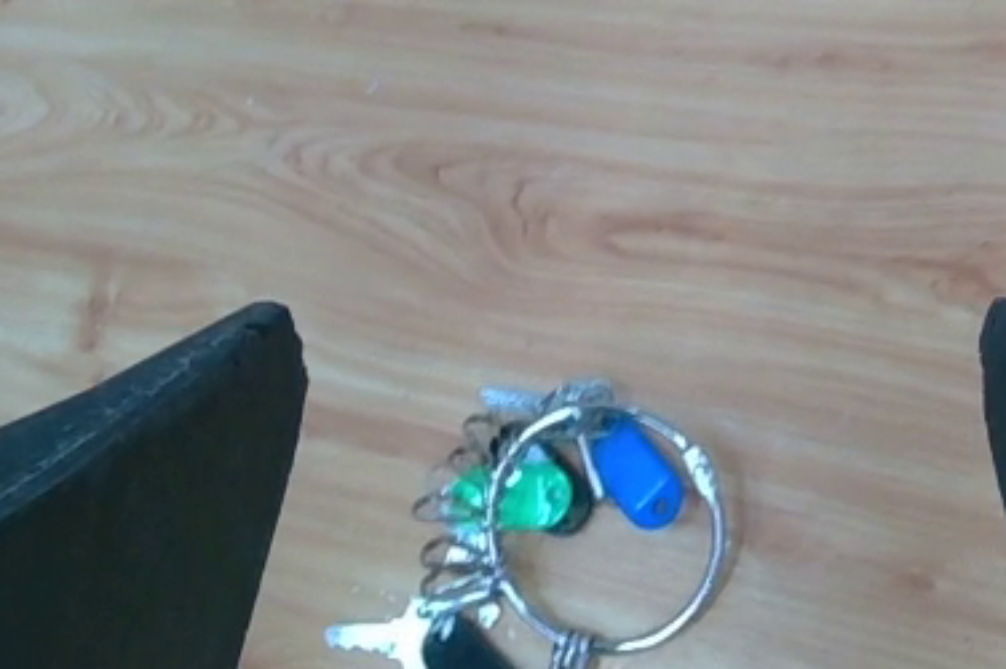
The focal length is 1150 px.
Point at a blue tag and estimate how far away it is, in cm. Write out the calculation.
Pixel: (640, 477)
Edge pixels: (596, 436), (676, 515)
Size in the image = √((676 − 596)² + (515 − 436)²) = 112 px
Real size ≈ 3.9 cm
Distance from the camera = focal length × real size ÷ size in the image = 1150 × 3.9 ÷ 112 = 40.0 cm
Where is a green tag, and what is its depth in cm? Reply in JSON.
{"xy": [539, 493], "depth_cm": 40.3}
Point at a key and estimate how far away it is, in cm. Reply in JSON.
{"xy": [365, 638], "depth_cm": 41.2}
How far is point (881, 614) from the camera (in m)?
0.364
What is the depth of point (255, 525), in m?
0.133
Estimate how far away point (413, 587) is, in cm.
41.5
